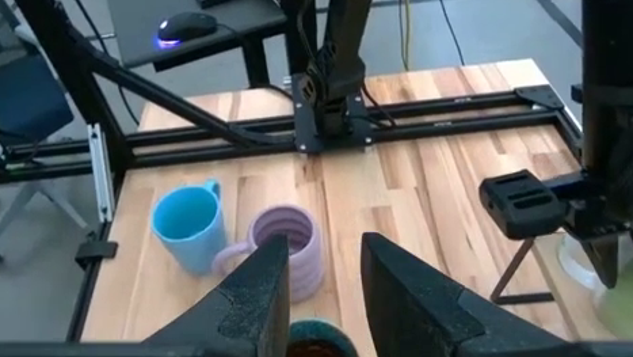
Q1. what depth is the lilac mug at
Report lengths in mm.
A1. 542 mm

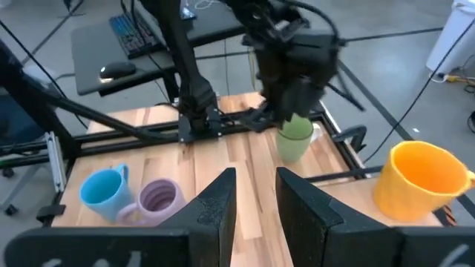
Q2. what depth is the orange mug at
Report lengths in mm.
A2. 353 mm

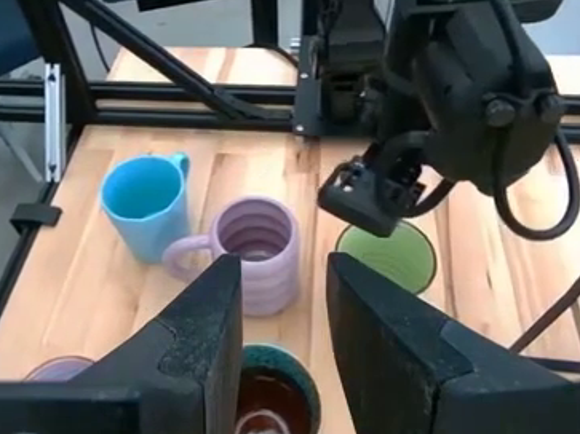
Q3. what depth is the lilac mug at
Report lengths in mm.
A3. 525 mm

